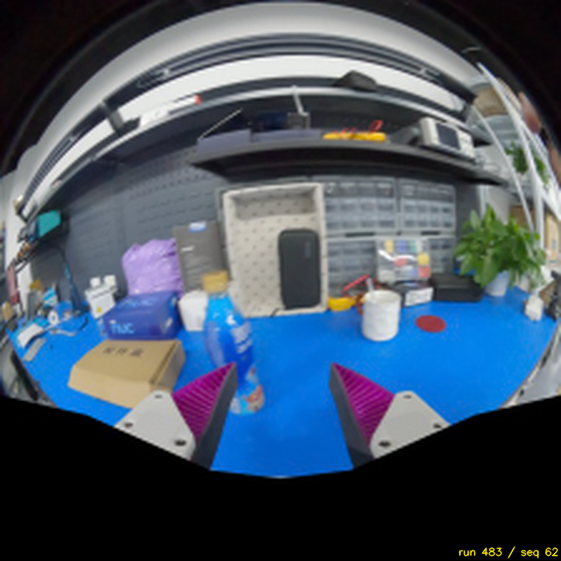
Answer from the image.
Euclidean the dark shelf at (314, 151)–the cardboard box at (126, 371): 25 inches.
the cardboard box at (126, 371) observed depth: 11 inches.
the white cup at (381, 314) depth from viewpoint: 16 inches.
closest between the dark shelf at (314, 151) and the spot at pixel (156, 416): The spot at pixel (156, 416).
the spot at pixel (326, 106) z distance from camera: 21 inches.
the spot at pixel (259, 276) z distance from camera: 26 inches.
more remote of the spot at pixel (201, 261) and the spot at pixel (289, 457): The spot at pixel (201, 261).
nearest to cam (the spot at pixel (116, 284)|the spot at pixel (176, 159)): The spot at pixel (176, 159).
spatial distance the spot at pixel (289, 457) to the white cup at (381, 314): 12 inches.
